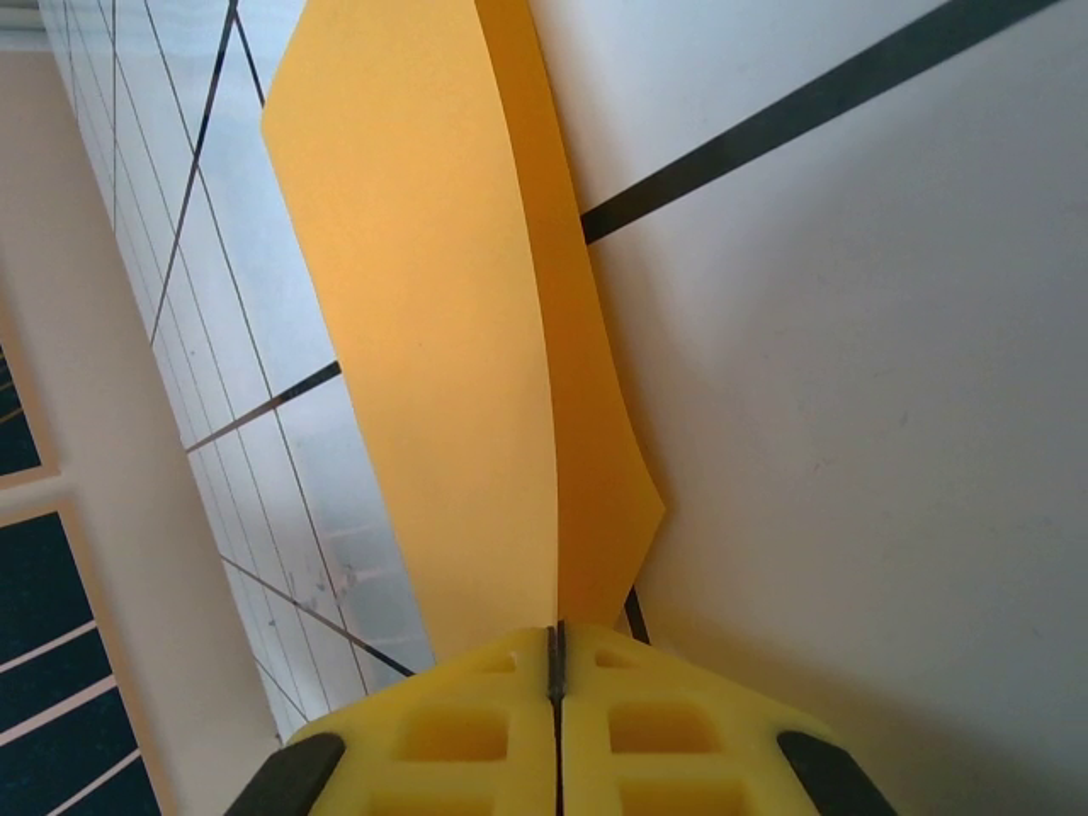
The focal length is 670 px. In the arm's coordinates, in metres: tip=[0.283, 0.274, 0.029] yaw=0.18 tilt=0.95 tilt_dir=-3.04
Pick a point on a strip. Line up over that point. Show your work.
Strip: at (961, 24)
Where the gripper would land: (649, 613)
Offset right in the image ≈ 0.031 m
Offset up in the image ≈ 0.075 m
Image right, in the arm's axes = (cos(yaw), sin(yaw)) = (cos(0.18), sin(0.18)) = (0.984, 0.179)
Image up, in the arm's axes = (-sin(yaw), cos(yaw)) = (-0.179, 0.984)
Move = offset right × image right + offset up × image up = 0.031 × (0.984, 0.179) + 0.075 × (-0.179, 0.984) = (0.017, 0.079) m
Goal = tip + move = (0.283, 0.274) + (0.017, 0.079) = (0.300, 0.353) m
Length of the move = √(0.017² + 0.079²) = 0.081 m
Lined up before the move (within 0.02 m)? 0.081 ≥ 0.02, so no
